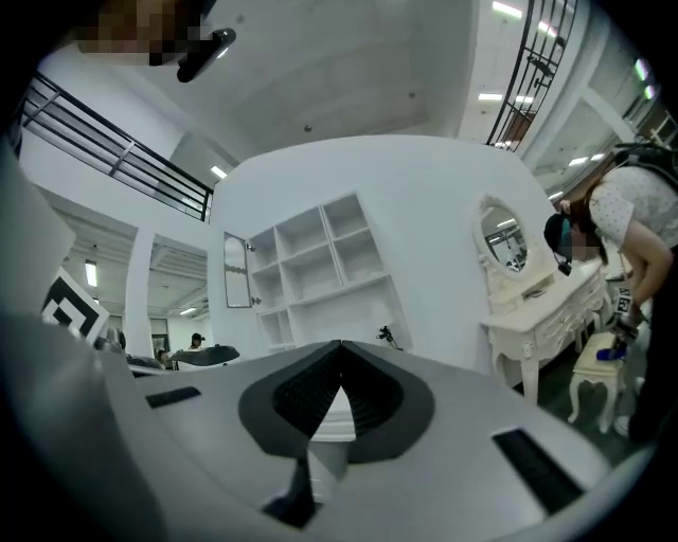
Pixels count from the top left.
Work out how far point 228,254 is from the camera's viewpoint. around 0.931 m
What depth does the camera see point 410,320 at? around 0.958 m
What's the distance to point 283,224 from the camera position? around 1.146 m
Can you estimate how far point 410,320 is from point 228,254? around 1.270 m
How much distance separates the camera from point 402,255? around 1.056 m
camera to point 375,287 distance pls around 1.082 m
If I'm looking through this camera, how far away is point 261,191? around 1.629 m
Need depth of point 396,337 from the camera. around 0.977 m
